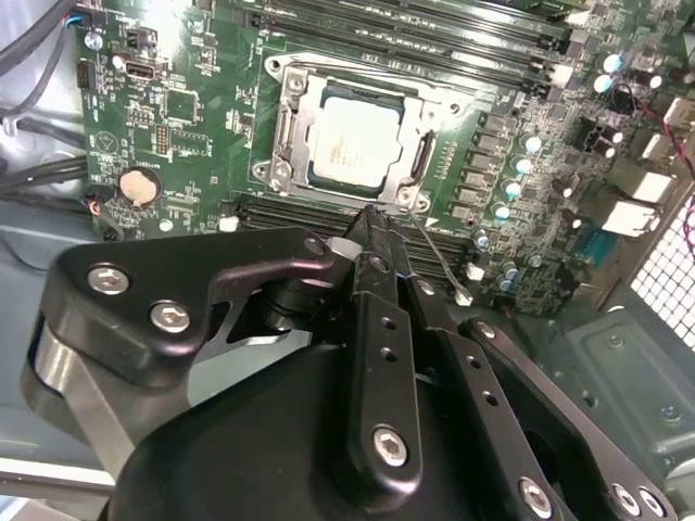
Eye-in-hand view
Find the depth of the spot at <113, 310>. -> Estimated at 2.6 in.
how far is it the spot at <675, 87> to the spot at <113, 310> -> I get 10.4 in.
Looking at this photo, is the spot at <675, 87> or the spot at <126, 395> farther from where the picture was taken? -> the spot at <675, 87>
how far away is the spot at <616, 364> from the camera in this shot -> 8.3 in.
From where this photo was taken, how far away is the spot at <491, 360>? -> The camera is 4.2 in from the spot at <491, 360>.
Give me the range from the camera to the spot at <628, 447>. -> The camera is 7.3 in from the spot at <628, 447>.
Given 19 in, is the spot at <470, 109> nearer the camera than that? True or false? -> True.
